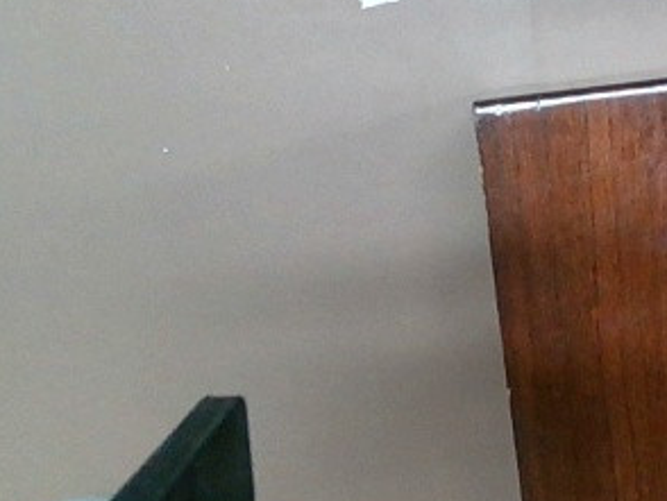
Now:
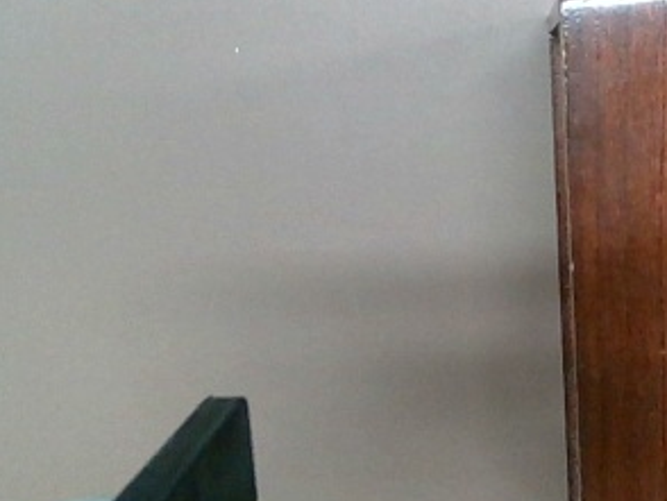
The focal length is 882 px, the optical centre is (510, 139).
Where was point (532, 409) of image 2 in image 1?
[503, 500]
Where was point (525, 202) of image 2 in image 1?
[478, 286]
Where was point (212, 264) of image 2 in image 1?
[156, 375]
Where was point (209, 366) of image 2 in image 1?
hidden
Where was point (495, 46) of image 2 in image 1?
[434, 126]
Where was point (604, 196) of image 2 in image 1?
[537, 315]
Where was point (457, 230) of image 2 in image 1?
[409, 319]
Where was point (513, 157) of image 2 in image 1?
[462, 240]
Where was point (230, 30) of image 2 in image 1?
[156, 130]
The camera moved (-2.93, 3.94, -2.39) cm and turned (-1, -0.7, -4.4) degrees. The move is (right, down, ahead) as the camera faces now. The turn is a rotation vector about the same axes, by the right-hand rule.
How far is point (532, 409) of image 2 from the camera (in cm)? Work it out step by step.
Same point in image 1: (503, 500)
Lens distortion: small
Corrected for the turn = (503, 500) rotated by (1, 0.7, 4.4) degrees = (487, 481)
Shift in y = 481 - 409 = 72 px
Pixels from centre = 481 - 139 = 342 px
Depth = (focal length * move down - pixels from centre * move ahead) / shift = (882 * 3.94 - 342 * (-2.39)) / 72 = (3475.08 - (-817.38)) / 72 = 4292.46 / 72 = 59.6 cm
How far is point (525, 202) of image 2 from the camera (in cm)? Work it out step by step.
Same point in image 1: (478, 286)
Lens distortion: small
Corrected for the turn = (478, 286) rotated by (1, 0.7, 4.4) degrees = (478, 268)
Shift in y = 268 - 202 = 66 px
Pixels from centre = 268 - 139 = 129 px
Depth = (focal length * move down - pixels from centre * move ahead) / shift = (882 * 3.94 - 129 * (-2.39)) / 66 = (3475.08 - (-308.31)) / 66 = 3783.39 / 66 = 57.3 cm
